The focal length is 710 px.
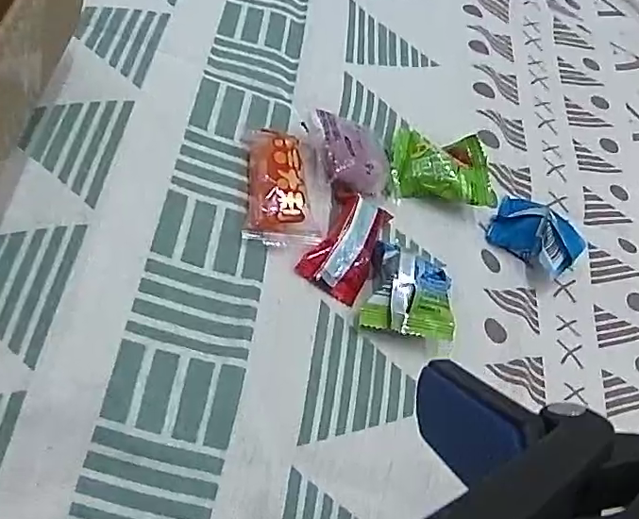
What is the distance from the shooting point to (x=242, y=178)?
1.150 feet

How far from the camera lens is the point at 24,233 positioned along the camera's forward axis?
0.282 metres

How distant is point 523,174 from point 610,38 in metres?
0.247

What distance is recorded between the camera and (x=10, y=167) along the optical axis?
297mm

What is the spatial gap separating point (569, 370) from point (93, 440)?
26.3 centimetres

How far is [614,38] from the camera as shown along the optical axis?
0.597 metres

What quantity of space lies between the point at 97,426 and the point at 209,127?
0.170 meters

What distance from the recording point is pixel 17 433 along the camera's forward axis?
0.796 ft

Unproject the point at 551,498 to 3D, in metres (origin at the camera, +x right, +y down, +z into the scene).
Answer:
(0.029, 0.029, 0.079)

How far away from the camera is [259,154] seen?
345mm

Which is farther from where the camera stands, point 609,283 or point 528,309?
point 609,283

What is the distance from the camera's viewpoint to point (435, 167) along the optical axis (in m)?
0.387

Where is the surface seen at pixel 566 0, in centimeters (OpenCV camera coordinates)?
(24.2, -23.4, 60.3)

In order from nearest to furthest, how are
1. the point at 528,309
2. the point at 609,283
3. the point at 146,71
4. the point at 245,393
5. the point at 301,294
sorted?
the point at 245,393 → the point at 301,294 → the point at 146,71 → the point at 528,309 → the point at 609,283

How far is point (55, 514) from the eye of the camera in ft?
0.774

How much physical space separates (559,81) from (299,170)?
28.9cm

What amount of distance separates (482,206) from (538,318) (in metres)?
0.076

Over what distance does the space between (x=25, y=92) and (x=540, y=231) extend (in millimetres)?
290

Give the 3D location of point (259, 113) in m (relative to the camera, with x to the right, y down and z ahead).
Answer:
(-0.032, -0.080, 0.379)

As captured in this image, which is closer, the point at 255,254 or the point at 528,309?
the point at 255,254

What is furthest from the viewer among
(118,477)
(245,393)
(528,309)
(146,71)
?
(528,309)

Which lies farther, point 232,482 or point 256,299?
point 256,299

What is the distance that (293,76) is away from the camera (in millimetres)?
403
